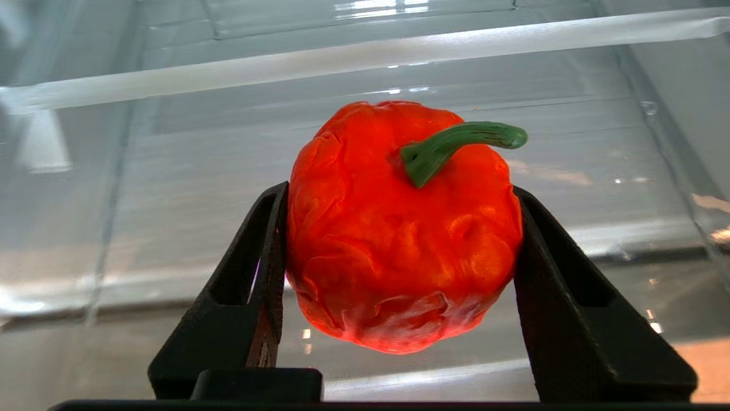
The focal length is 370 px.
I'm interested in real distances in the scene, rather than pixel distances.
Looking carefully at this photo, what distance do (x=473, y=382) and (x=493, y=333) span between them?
3.6 cm

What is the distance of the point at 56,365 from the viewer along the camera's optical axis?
25.1 cm

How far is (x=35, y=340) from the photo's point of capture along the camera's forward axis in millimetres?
259

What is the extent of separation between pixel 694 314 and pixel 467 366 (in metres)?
0.164

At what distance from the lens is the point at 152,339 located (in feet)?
0.849

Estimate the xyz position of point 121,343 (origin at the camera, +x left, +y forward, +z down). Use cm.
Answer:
(16.9, 25.8, 9.7)

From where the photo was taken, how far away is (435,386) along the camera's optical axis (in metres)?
0.249

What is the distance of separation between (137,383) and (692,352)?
373 millimetres

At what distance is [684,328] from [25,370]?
44.8cm

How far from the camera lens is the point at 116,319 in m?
0.266

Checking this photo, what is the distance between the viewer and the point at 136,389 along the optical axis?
0.245 m

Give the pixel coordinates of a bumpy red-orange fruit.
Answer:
(400, 228)

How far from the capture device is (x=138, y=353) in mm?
255

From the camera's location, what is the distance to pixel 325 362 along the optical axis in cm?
25.5

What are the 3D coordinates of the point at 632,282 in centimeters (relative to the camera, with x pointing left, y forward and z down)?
(-19.6, 26.8, 5.7)
